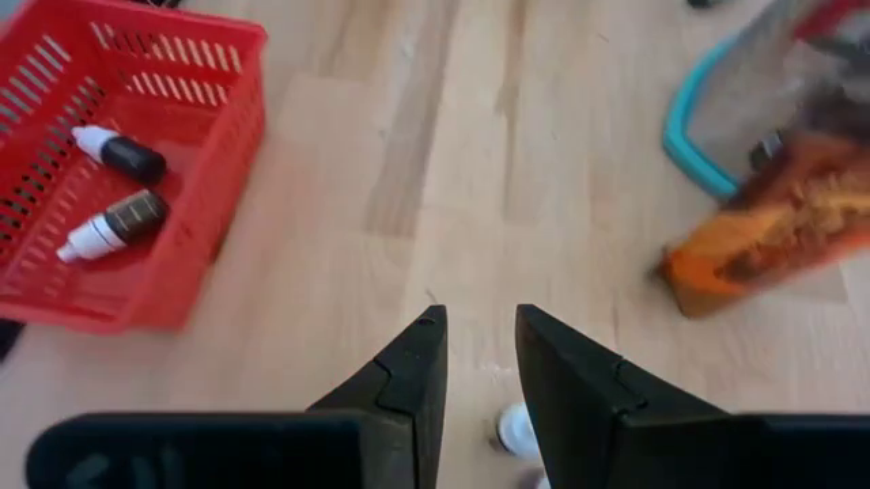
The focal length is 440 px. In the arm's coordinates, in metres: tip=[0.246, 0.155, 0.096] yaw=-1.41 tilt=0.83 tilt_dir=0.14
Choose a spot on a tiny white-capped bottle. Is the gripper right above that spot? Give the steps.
Tiny white-capped bottle: at (131, 219)
Going straight down, the gripper lands at: (458, 388)
Error right in the image ~ -0.152 m
Error up in the image ~ 0.070 m
Image right, in the arm's axes = (cos(yaw), sin(yaw)) = (cos(-1.41), sin(-1.41)) = (0.160, -0.987)
Image up, in the arm's axes = (-sin(yaw), cos(yaw)) = (0.987, 0.160)
Move = error right * image right + error up * image up = -0.152 * (0.160, -0.987) + 0.070 * (0.987, 0.160) = (0.045, 0.161) m
Target = tip + move = (0.246, 0.155) + (0.045, 0.161) = (0.291, 0.316) m
Length of the move = sqrt(0.045**2 + 0.161**2) = 0.167 m
Lined up (within 0.02 m)? 0.167 >= 0.02, so no
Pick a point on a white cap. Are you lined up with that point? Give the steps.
White cap: at (518, 439)
Going straight down, the gripper lands at: (458, 388)
Error right in the image ~ 0.020 m
Error up in the image ~ -0.022 m
Image right, in the arm's axes = (cos(yaw), sin(yaw)) = (cos(-1.41), sin(-1.41)) = (0.160, -0.987)
Image up, in the arm's axes = (-sin(yaw), cos(yaw)) = (0.987, 0.160)
Move = error right * image right + error up * image up = 0.020 * (0.160, -0.987) + (-0.022) * (0.987, 0.160) = (-0.019, -0.023) m
Target = tip + move = (0.246, 0.155) + (-0.019, -0.023) = (0.227, 0.132) m
Length of the move = sqrt((-0.019)**2 + (-0.023)**2) = 0.030 m
Lined up (within 0.02 m)? 0.030 >= 0.02, so no
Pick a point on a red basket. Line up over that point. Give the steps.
Red basket: at (133, 68)
Going straight down, the gripper lands at: (458, 388)
Error right in the image ~ -0.174 m
Error up in the image ~ 0.159 m
Image right, in the arm's axes = (cos(yaw), sin(yaw)) = (cos(-1.41), sin(-1.41)) = (0.160, -0.987)
Image up, in the arm's axes = (-sin(yaw), cos(yaw)) = (0.987, 0.160)
Move = error right * image right + error up * image up = -0.174 * (0.160, -0.987) + 0.159 * (0.987, 0.160) = (0.129, 0.197) m
Target = tip + move = (0.246, 0.155) + (0.129, 0.197) = (0.375, 0.352) m
Length of the move = sqrt(0.129**2 + 0.197**2) = 0.235 m
Lined up to begin with (within 0.02 m)? 0.235 >= 0.02, so no
